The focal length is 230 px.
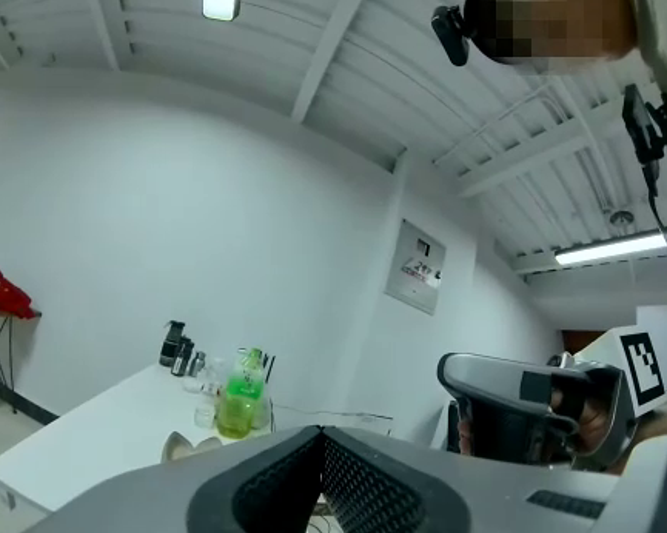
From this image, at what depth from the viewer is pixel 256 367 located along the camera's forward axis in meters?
0.638

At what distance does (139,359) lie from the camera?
1.043 m

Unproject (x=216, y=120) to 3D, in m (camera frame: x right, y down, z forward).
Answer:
(-0.841, -1.126, 1.548)

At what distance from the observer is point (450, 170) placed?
6.732 ft

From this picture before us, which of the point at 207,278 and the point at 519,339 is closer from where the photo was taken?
the point at 207,278

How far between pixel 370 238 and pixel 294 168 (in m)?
0.758

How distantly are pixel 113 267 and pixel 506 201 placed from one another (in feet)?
10.655

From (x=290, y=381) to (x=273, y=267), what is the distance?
2.456 ft

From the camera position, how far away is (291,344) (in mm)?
1402

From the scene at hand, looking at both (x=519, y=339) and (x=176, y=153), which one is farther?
(x=519, y=339)

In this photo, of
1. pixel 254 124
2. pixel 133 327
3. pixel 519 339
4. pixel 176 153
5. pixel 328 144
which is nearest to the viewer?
pixel 133 327

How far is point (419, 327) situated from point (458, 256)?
74.1cm

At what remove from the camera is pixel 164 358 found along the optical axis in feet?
3.221

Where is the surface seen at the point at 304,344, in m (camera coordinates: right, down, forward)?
(-0.189, 0.500, 1.431)

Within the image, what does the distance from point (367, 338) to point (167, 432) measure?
117.3 centimetres

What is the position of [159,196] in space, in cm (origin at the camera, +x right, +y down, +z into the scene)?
(-110.2, -50.0, 129.4)

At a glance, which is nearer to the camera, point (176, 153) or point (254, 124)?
point (176, 153)

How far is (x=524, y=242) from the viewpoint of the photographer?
8.015ft

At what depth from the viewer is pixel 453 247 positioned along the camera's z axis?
6.122 feet

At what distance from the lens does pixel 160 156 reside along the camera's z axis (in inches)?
52.95

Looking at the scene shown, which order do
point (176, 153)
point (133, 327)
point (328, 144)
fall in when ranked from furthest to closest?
point (328, 144) → point (176, 153) → point (133, 327)

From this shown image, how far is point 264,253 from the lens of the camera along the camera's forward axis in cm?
147.0

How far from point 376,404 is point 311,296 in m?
0.840
